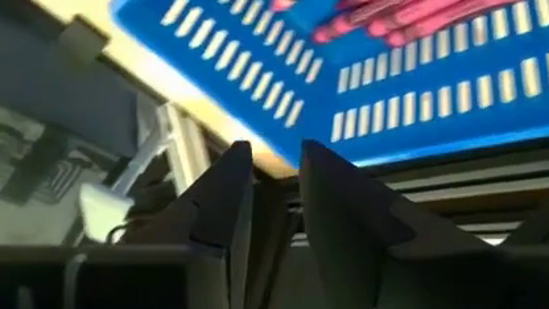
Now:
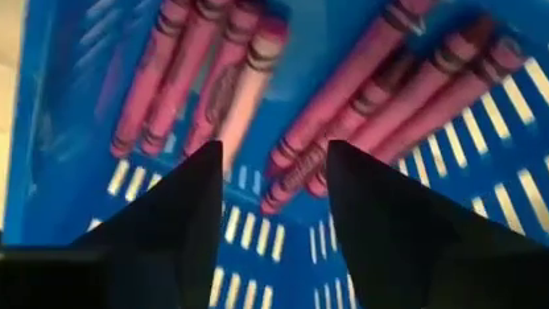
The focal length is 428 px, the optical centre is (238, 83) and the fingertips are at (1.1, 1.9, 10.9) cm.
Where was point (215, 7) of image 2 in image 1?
out of view
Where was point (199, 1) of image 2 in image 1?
out of view
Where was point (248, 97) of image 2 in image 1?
out of view
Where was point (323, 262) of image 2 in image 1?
[352, 92]
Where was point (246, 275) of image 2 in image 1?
[278, 77]
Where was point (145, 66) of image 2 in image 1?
out of view
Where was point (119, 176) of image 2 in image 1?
out of view
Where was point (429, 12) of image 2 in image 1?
out of view
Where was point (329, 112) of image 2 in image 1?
out of view
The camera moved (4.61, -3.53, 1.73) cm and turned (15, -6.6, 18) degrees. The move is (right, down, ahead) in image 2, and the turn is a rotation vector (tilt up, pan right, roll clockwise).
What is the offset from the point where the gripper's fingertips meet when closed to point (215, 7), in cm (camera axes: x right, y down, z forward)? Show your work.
Same point in image 1: out of view, so can't triangulate
Depth ~ 11.2 cm
Right of the camera = (x - centre x) * depth / focal length = (215 - 238) * 11.2 / 428 = -0.6 cm
Down from the camera = (y - centre y) * depth / focal length = (7 - 83) * 11.2 / 428 = -2.0 cm
Offset = (right, down, depth) - fingertips = (-0.6, -2.0, 11.2) - (1.1, 1.9, 10.9) = (-1.7, -3.9, 0.3) cm
Between the fingers? no
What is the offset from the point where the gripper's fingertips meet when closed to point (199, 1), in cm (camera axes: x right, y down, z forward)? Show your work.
Same point in image 1: out of view, so can't triangulate
Depth ~ 11.3 cm
Right of the camera = (x - centre x) * depth / focal length = (199 - 238) * 11.3 / 428 = -1.0 cm
Down from the camera = (y - centre y) * depth / focal length = (1 - 83) * 11.3 / 428 = -2.2 cm
Offset = (right, down, depth) - fingertips = (-1.0, -2.2, 11.3) - (1.1, 1.9, 10.9) = (-2.1, -4.1, 0.4) cm
Between the fingers? no
